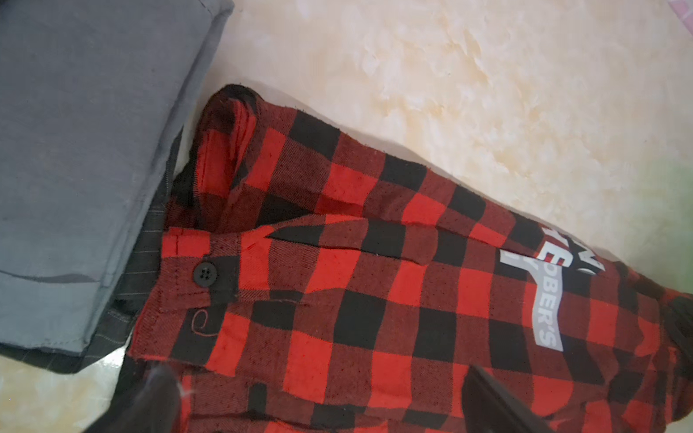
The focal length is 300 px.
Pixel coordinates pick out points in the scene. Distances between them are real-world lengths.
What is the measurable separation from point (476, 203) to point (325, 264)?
15.2 cm

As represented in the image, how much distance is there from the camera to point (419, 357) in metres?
0.25

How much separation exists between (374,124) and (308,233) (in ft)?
0.35

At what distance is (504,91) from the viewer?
0.31 meters

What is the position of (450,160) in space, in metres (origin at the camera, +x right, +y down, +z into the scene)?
(0.094, -0.048, 0.285)

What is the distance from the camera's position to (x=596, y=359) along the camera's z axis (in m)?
0.33

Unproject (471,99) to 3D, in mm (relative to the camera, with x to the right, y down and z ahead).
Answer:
(116, -104, 292)

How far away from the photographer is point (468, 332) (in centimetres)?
27.5

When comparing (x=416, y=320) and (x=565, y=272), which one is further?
(x=565, y=272)

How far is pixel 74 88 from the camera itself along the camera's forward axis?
0.12 meters

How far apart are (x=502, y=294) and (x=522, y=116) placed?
169 mm

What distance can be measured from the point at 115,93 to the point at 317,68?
0.14 m

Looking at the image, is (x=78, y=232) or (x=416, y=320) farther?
(x=416, y=320)

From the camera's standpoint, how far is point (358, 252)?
23.0cm

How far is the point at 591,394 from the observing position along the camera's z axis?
12.71 inches

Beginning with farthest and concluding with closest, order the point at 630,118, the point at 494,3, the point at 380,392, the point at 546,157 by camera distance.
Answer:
the point at 630,118
the point at 546,157
the point at 494,3
the point at 380,392

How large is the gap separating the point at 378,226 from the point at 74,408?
0.23 metres

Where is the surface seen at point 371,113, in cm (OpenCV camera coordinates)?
(1.9, -8.0, 24.9)

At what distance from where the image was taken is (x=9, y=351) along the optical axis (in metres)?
0.14

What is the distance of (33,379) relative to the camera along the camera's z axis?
158 mm

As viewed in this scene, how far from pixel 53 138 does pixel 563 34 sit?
452mm

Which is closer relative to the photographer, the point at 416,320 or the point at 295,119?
the point at 295,119

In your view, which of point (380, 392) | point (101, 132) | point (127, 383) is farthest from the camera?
point (380, 392)
